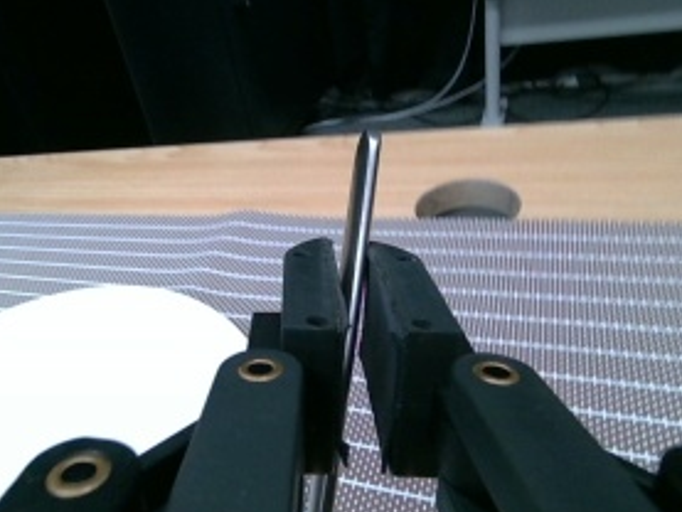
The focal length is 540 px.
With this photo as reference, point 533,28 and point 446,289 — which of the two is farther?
point 533,28

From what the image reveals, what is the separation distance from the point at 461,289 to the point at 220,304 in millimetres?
107

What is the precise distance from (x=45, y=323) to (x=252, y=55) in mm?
1325

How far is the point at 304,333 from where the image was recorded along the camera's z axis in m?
0.076

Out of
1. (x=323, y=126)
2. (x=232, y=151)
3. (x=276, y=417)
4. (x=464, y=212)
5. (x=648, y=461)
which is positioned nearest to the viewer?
(x=276, y=417)

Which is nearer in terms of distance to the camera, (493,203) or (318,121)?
(493,203)

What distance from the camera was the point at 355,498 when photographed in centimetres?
16.0

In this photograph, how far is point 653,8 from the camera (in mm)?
1371

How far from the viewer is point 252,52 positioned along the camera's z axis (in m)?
1.421

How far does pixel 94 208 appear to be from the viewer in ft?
1.130

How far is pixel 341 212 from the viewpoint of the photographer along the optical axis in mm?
286

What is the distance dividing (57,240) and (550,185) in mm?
284

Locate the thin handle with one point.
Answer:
[365,178]

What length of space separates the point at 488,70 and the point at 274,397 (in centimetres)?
163.1

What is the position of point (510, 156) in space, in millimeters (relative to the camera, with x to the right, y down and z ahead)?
(93, -55, 300)

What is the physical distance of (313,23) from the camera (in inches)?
71.02

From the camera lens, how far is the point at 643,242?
0.743ft

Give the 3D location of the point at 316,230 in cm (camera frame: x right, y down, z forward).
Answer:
(-1.3, -1.3, 27.6)
